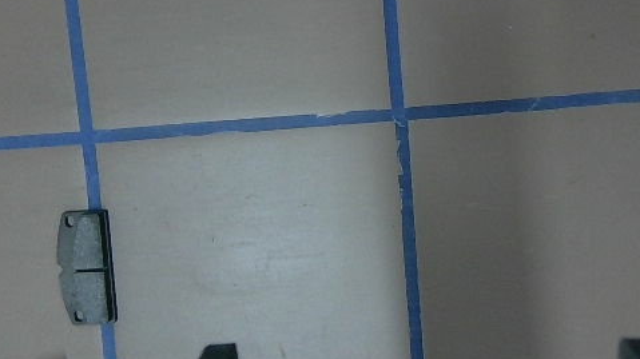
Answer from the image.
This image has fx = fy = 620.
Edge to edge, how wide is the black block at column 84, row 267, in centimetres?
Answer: 4 cm
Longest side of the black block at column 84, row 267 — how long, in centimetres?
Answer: 9 cm
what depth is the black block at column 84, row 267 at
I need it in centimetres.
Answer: 47 cm
